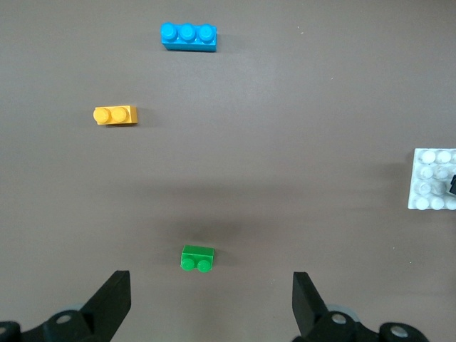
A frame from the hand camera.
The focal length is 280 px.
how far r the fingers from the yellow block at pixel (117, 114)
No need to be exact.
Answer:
41 centimetres
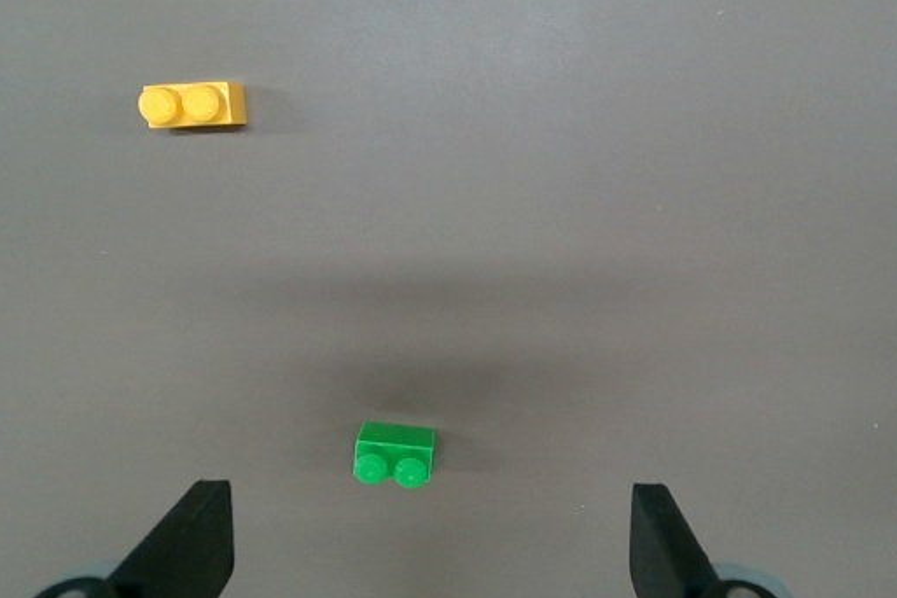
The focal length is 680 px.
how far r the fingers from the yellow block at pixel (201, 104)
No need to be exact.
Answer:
41 centimetres
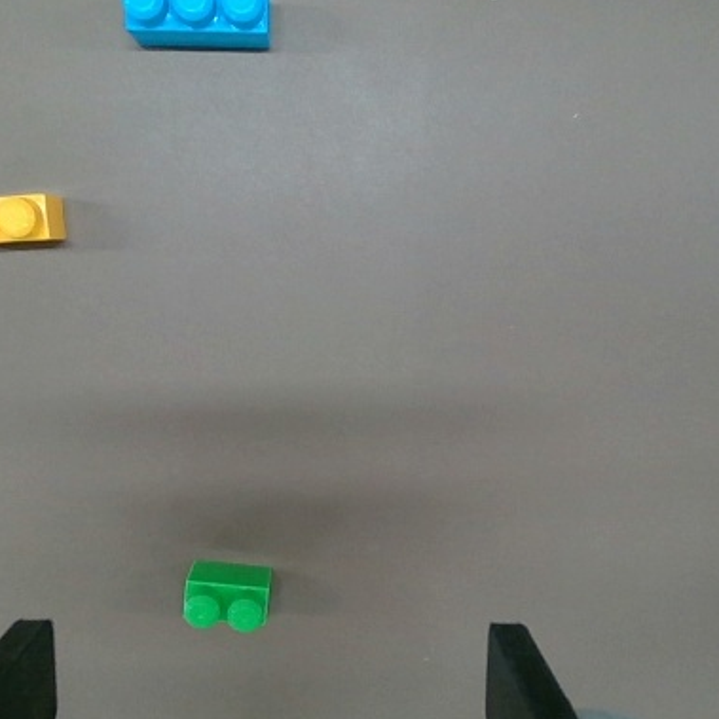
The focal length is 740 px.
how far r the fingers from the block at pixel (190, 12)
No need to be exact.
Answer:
43 centimetres
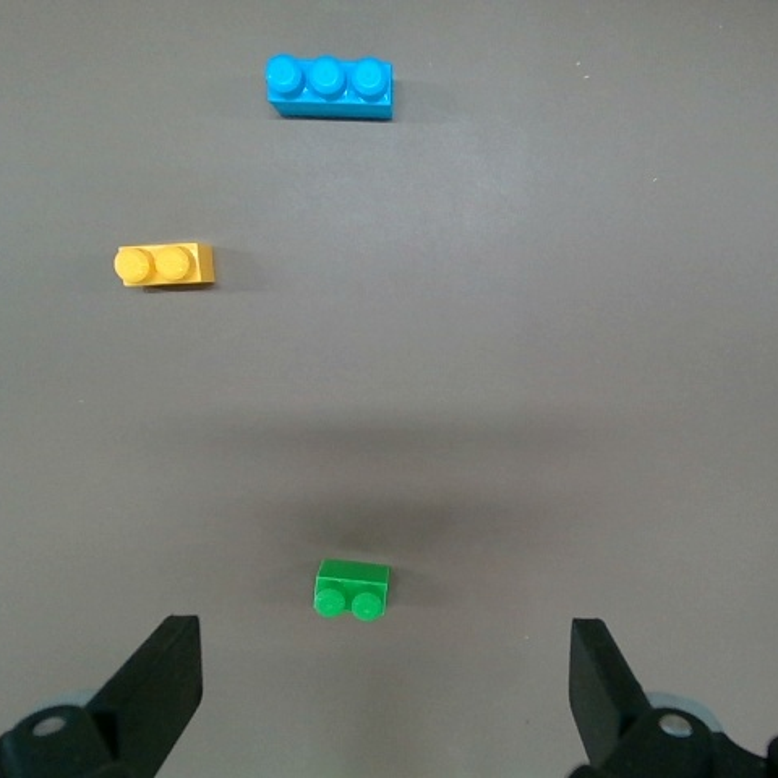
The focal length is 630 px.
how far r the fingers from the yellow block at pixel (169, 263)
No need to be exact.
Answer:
41 centimetres
